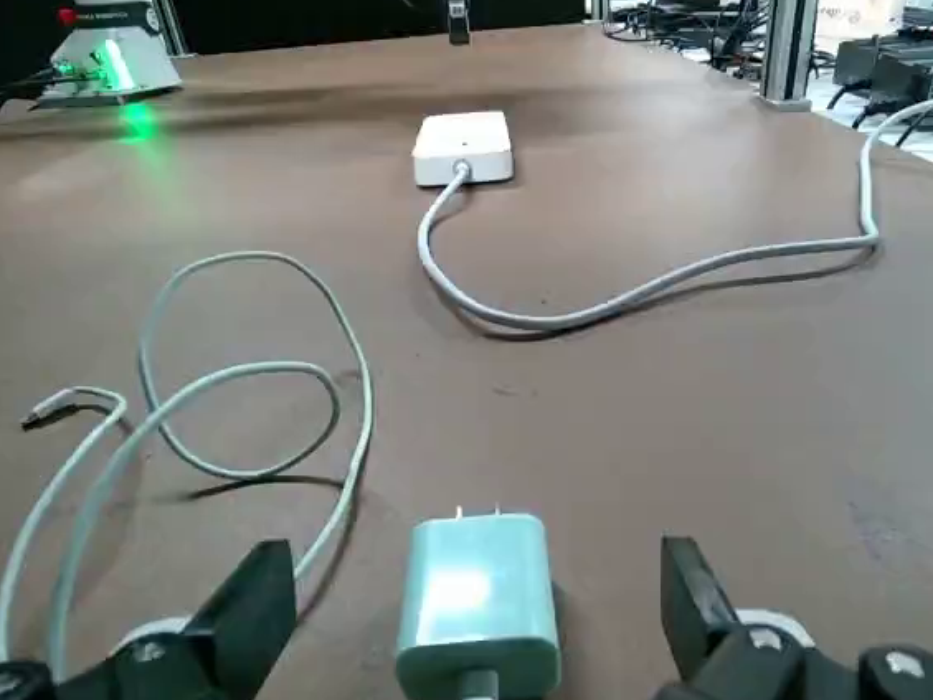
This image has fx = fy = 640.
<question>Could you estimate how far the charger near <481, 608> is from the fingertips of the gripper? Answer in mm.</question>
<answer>23 mm</answer>
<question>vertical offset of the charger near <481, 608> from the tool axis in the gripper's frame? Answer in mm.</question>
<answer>down by 21 mm</answer>
